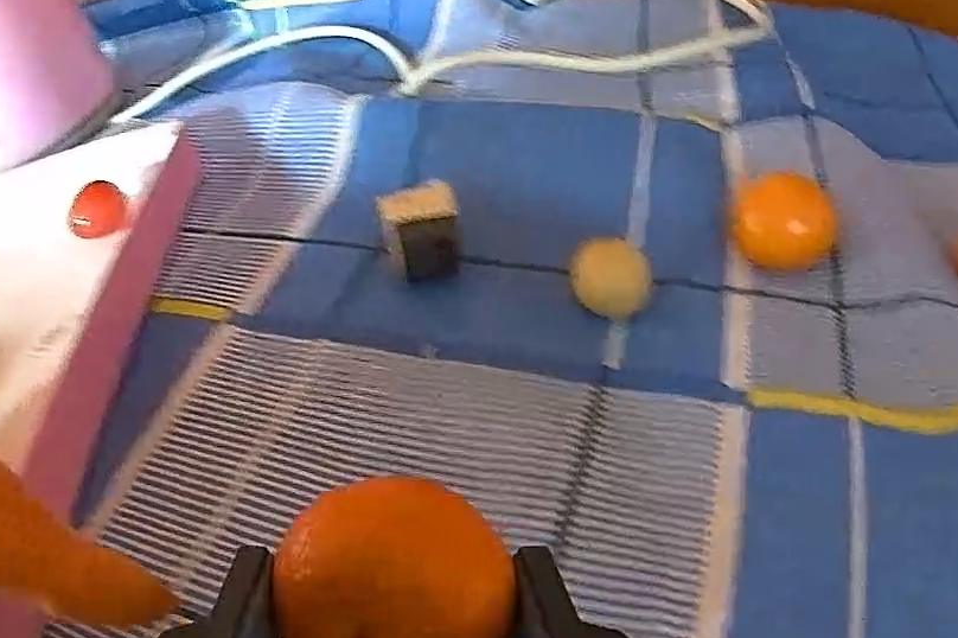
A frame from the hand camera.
Taking depth into account, the cut dark chunk at [422, 228] and the small beige ball at [612, 279] are 6.6 centimeters apart.
The real-world width of the cut dark chunk is close to 2.5 centimeters.
